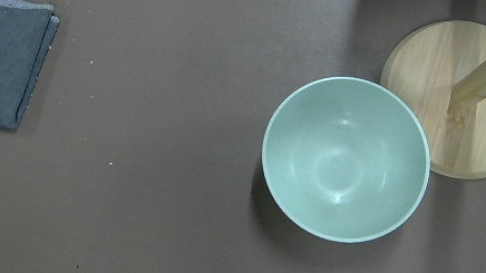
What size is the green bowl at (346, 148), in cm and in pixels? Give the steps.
Real span ≈ 13.4 cm
Opposite edges: (262, 159), (428, 159)
Span in the image = 428 - 262 = 166 px
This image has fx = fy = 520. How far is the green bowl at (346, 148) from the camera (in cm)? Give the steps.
Depth = focal length * real span / span in the image = 520 * 13.4 / 166 = 42.0 cm
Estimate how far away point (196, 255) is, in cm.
44.9
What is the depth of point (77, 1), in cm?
51.9
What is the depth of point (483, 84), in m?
0.409
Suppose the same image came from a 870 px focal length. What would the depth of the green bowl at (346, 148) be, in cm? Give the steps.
Depth = focal length * real span / span in the image = 870 * 13.4 / 166 = 70.2 cm
